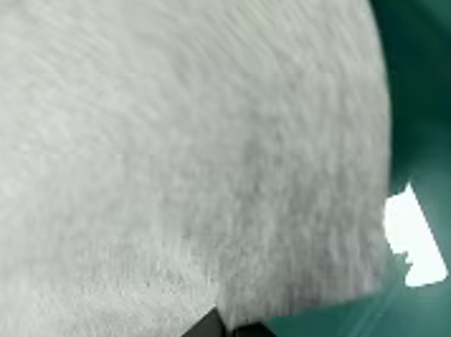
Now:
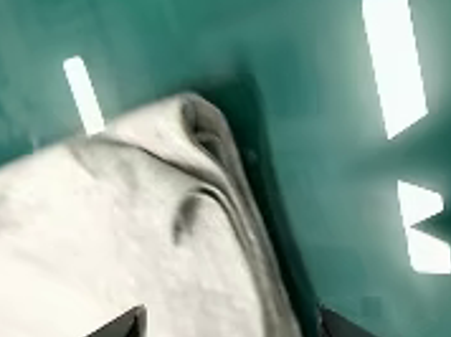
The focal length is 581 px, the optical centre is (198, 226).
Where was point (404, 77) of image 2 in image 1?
out of view
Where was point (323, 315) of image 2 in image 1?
on the gripper
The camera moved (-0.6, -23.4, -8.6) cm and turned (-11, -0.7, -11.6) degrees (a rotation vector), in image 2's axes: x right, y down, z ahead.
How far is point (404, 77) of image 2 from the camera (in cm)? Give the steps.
In image 1: out of view, so can't triangulate
Estimated depth ~ 16.9 cm
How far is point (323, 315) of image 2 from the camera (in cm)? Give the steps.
In image 1: it moves with the camera, so can't triangulate
Estimated depth ~ 15.7 cm
